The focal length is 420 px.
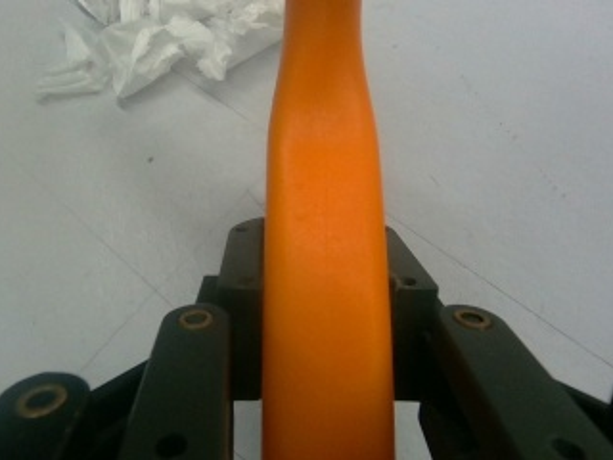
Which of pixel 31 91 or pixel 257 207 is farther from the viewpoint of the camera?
pixel 31 91

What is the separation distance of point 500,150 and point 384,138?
5.4cm

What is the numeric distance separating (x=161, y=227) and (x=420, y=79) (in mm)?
149

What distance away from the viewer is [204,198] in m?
0.19

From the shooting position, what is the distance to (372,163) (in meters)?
0.09

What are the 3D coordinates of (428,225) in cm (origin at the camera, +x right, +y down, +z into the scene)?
(5.3, -0.2, 18.8)

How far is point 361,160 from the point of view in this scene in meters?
0.09

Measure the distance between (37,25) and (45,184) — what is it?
0.11 meters

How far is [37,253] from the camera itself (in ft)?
0.60

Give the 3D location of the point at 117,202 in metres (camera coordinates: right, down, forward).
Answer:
(-0.090, -0.013, 0.192)

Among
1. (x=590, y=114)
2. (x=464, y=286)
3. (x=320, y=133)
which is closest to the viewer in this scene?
(x=320, y=133)

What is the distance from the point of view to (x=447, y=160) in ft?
0.66

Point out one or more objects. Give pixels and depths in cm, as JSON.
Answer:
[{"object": "handle", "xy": [324, 173], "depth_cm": 8.4}]

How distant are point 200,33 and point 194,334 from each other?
18.3 cm

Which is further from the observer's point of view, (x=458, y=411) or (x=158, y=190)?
(x=158, y=190)

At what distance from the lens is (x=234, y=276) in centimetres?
8.3

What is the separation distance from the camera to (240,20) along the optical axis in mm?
211

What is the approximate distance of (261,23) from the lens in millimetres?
214
